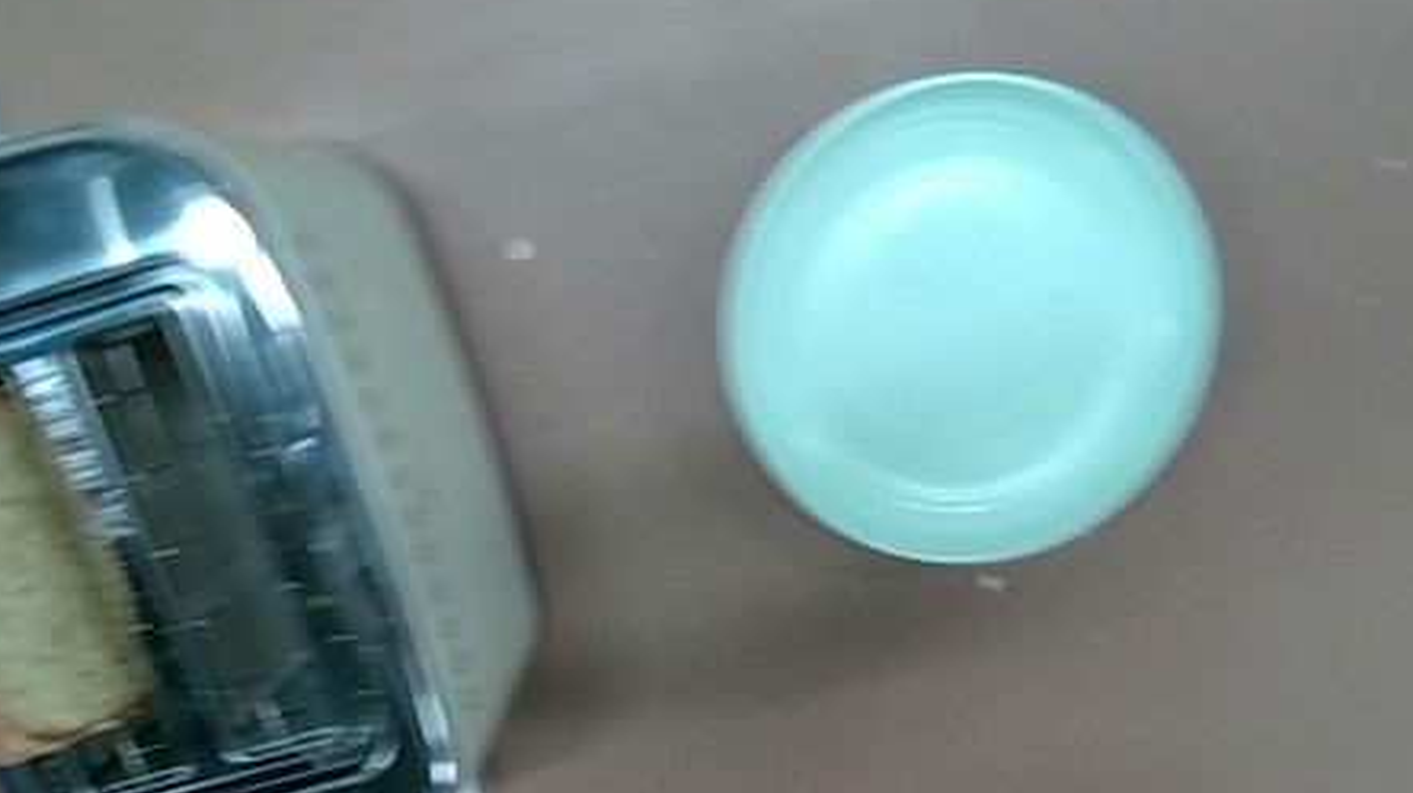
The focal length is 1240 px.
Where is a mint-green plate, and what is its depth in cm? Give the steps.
Location: (976, 279)
Edges: (724, 318), (1216, 318)
Apparent size = 1216 - 724 = 492 px
Actual size ≈ 20.2 cm
Distance = focal length * actual size / apparent size = 1240 * 20.2 / 492 = 50.9 cm
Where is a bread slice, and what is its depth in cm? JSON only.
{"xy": [1, 615], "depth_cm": 35.8}
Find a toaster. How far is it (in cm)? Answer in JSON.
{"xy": [215, 324], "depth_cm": 35.6}
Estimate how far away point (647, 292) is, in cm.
52.9
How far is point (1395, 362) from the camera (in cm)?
53.5
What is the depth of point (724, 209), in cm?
51.9
